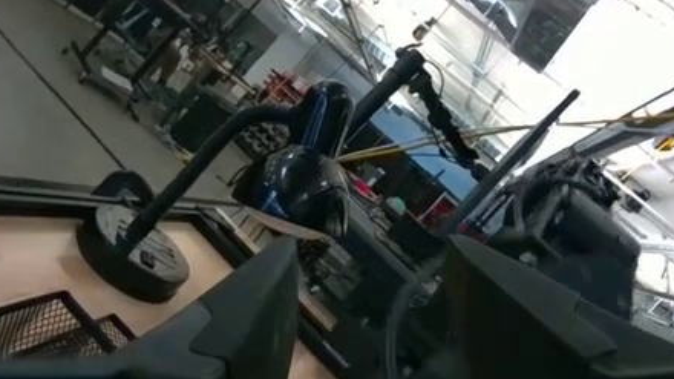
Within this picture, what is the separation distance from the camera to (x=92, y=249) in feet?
1.590

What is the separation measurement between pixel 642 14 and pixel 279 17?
2.942 metres

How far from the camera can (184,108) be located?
4039 mm

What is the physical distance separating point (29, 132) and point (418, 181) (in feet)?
8.801

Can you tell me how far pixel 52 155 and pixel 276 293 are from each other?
2.780 m

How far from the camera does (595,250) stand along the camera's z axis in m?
0.285

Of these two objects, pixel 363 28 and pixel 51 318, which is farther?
pixel 363 28

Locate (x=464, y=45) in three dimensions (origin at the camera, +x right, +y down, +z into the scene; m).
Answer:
(1.154, -1.303, 4.453)

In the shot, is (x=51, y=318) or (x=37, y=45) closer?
(x=51, y=318)

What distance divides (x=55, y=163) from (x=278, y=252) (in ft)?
8.923

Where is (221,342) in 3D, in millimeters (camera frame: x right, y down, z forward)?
(-14, 19, 62)

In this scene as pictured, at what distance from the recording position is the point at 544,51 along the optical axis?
3.556 meters

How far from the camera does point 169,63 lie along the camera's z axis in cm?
412.4

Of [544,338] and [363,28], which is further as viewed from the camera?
[363,28]

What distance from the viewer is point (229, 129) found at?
0.543m

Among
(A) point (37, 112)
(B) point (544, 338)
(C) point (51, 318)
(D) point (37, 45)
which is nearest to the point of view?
(B) point (544, 338)

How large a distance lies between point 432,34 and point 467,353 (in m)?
4.731

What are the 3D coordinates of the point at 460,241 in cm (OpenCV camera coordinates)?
(2.5, 1.1, 10.2)

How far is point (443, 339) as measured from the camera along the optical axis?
37.2cm

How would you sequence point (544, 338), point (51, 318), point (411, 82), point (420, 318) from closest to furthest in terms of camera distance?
point (544, 338) → point (51, 318) → point (420, 318) → point (411, 82)

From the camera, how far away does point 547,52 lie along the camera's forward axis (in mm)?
3537

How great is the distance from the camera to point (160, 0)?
3933 mm

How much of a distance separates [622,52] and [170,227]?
11.203 ft
